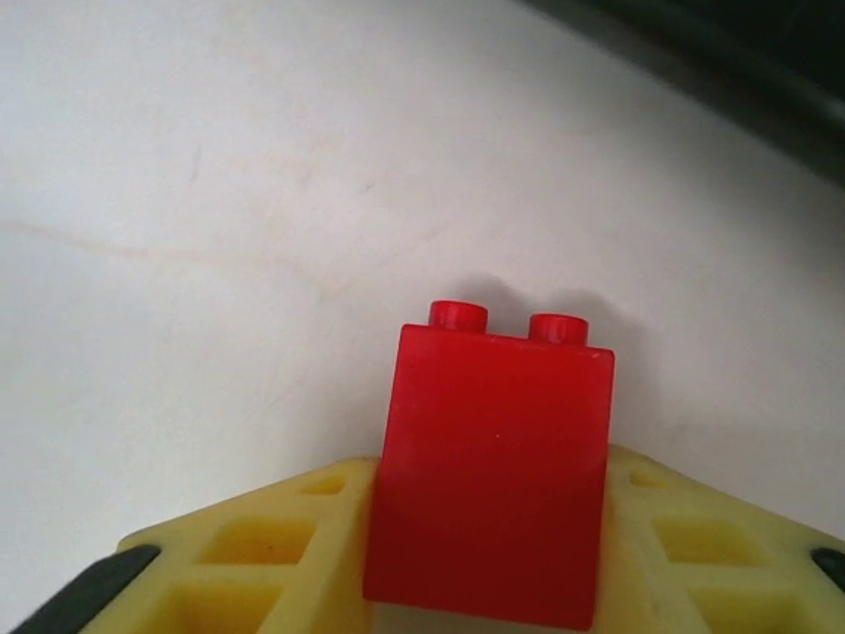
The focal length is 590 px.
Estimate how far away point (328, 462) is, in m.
0.10
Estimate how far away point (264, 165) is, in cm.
10.6
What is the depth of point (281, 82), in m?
0.11
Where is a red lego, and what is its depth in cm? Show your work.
Location: (493, 456)
Endpoints: (383, 448), (604, 476)
Apparent size = √((604 − 383)² + (476 − 448)²) = 223 px
Physical size ≈ 3.1 cm
Distance from the camera = focal length × physical size / apparent size = 590 × 3.1 / 223 = 8.2 cm
